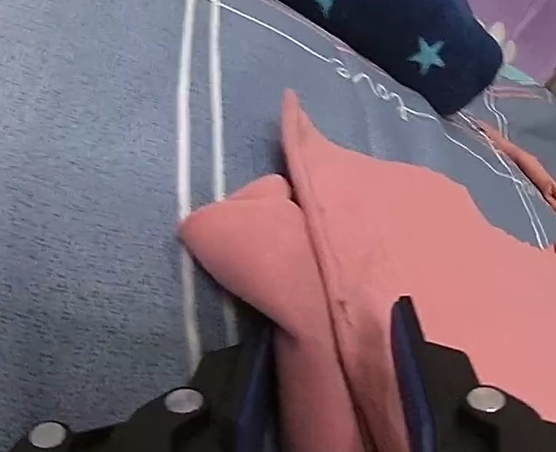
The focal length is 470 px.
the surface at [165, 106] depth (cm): 15
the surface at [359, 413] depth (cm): 11
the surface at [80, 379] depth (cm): 9
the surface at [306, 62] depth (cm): 23
